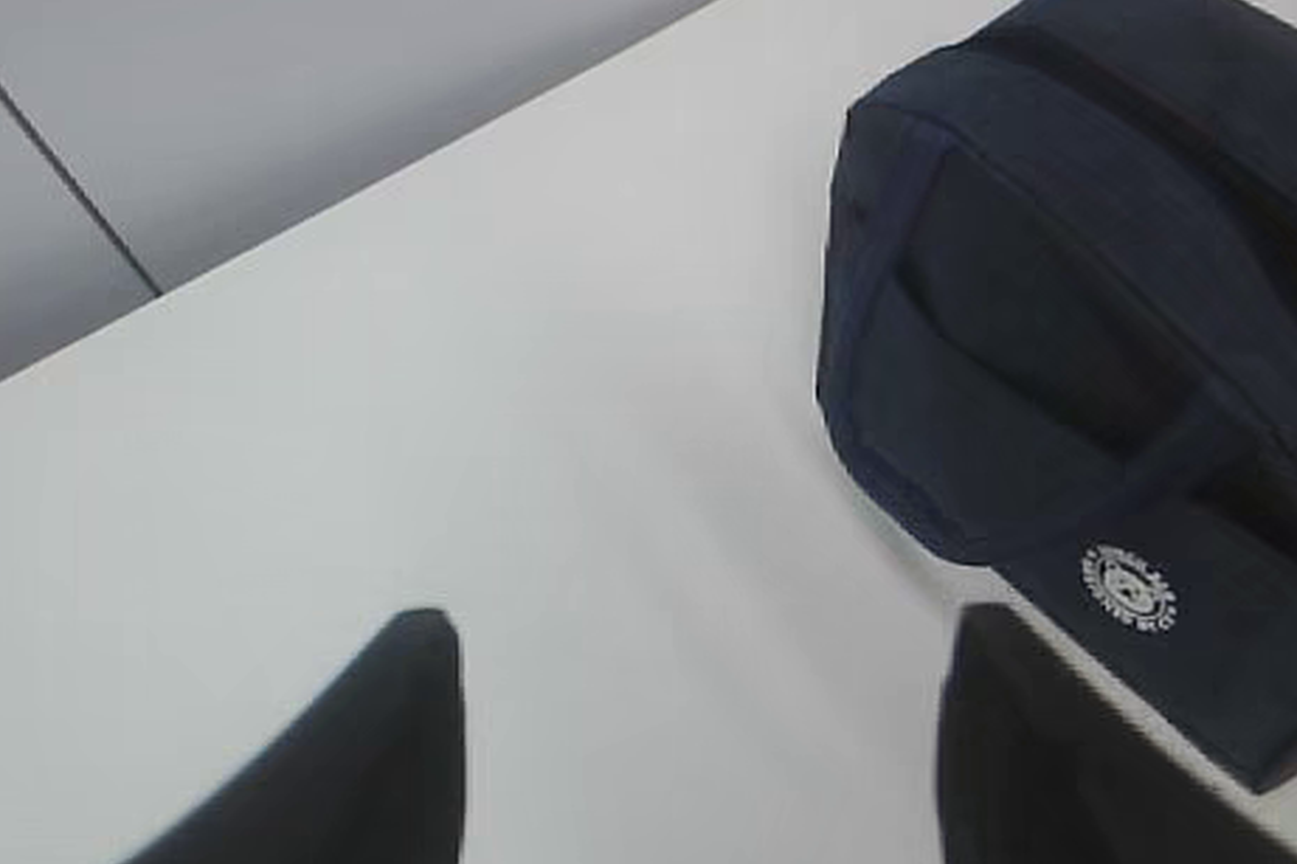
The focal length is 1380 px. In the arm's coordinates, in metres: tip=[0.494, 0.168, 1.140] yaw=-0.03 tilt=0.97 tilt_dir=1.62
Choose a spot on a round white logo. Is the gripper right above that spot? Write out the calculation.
Round white logo: pixel (1126, 583)
Spot straight below the gripper: below the image
Gap right in the image ≈ 0.103 m
Gap up in the image ≈ 0.144 m
Image right, in the arm's axes = (cos(yaw), sin(yaw)) = (cos(-0.03), sin(-0.03)) = (1.000, -0.030)
Image up, in the arm's axes = (-sin(yaw), cos(yaw)) = (0.030, 1.000)
Move = gap right · image right + gap up · image up = 0.103 · (1.000, -0.030) + 0.144 · (0.030, 1.000) = (0.107, 0.141) m
Target = tip + move = (0.494, 0.168) + (0.107, 0.141) = (0.601, 0.309) m
Length of the move = √(0.107² + 0.141²) = 0.177 m
Lined up (within 0.02 m)? 0.177 ≥ 0.02, so no
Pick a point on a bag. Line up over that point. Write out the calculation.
Bag: pixel (1199, 294)
Spot straight below the gripper: below the image
Gap right in the image ≈ 0.110 m
Gap up in the image ≈ 0.173 m
Image right, in the arm's axes = (cos(yaw), sin(yaw)) = (cos(-0.03), sin(-0.03)) = (1.000, -0.030)
Image up, in the arm's axes = (-sin(yaw), cos(yaw)) = (0.030, 1.000)
Move = gap right · image right + gap up · image up = 0.110 · (1.000, -0.030) + 0.173 · (0.030, 1.000) = (0.115, 0.170) m
Target = tip + move = (0.494, 0.168) + (0.115, 0.170) = (0.609, 0.338) m
Length of the move = √(0.115² + 0.170²) = 0.205 m
Lined up before moving (within 0.02 m)? 0.205 ≥ 0.02, so no
